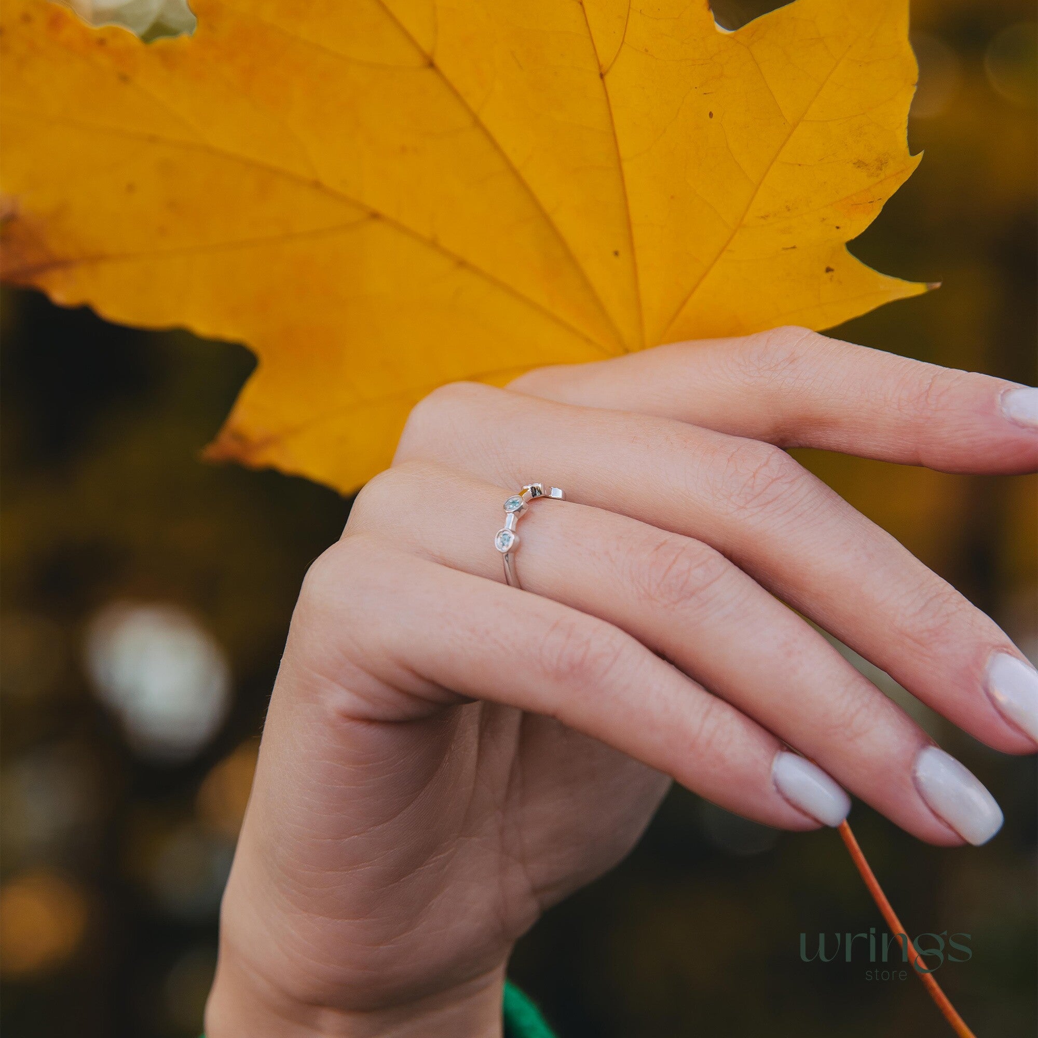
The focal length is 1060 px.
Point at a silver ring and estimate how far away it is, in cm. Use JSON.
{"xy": [513, 521], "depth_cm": 16.8}
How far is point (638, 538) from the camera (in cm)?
16.3
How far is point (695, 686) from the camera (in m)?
0.155
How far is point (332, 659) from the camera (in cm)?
17.4
